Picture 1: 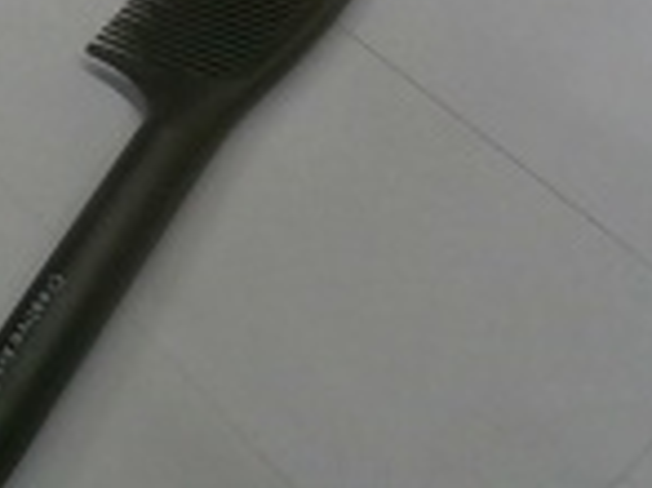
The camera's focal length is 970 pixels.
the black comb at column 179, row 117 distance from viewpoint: 0.225 meters
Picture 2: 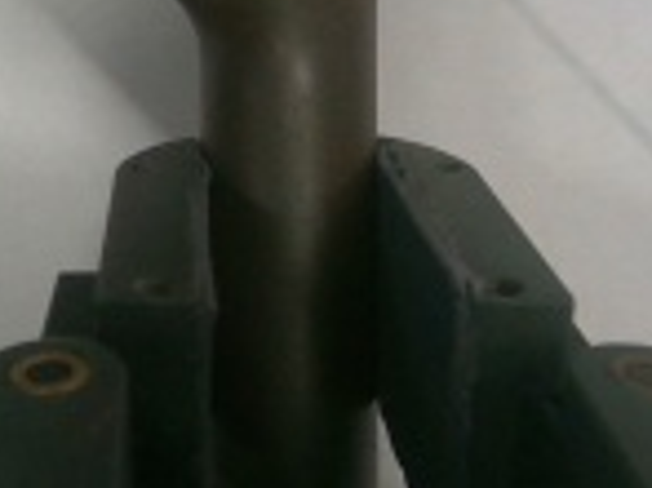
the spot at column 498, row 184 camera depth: 0.132 meters
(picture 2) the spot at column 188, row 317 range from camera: 0.072 meters
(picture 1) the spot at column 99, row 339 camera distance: 0.216 meters
